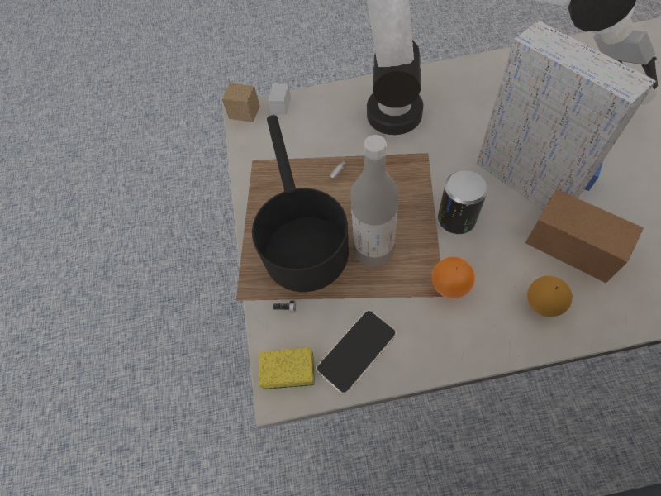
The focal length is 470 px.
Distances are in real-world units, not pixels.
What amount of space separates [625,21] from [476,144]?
1.064 feet

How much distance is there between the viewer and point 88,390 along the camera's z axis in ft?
5.380

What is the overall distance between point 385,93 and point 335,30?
68.47 inches

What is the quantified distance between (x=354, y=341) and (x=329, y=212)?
0.826 feet

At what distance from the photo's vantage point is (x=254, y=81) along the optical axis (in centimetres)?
232.9

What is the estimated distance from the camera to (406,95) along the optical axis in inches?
37.24

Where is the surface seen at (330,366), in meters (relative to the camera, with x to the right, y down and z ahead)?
(0.001, 0.200, 0.793)

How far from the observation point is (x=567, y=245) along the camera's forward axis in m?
0.819

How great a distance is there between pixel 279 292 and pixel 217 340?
910 mm

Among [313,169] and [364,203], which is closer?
[364,203]

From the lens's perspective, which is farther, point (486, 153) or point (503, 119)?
point (486, 153)

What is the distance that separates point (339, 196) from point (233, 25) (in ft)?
6.582

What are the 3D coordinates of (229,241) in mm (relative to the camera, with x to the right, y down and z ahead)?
(-406, -25, 1890)

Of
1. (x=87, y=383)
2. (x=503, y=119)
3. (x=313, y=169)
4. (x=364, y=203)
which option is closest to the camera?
(x=364, y=203)

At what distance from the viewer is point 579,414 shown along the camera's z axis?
1.482 metres

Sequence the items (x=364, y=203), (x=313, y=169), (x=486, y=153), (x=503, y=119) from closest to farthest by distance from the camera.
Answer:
(x=364, y=203)
(x=503, y=119)
(x=486, y=153)
(x=313, y=169)

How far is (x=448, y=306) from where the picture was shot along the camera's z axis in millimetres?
837

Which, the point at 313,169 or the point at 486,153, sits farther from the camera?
the point at 313,169

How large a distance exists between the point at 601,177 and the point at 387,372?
0.587 metres

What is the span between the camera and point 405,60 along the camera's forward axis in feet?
2.950

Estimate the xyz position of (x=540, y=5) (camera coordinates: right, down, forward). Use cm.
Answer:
(109.0, -125.7, 244.0)

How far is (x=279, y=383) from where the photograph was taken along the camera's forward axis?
76.6 cm

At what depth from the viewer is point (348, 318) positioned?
840 millimetres
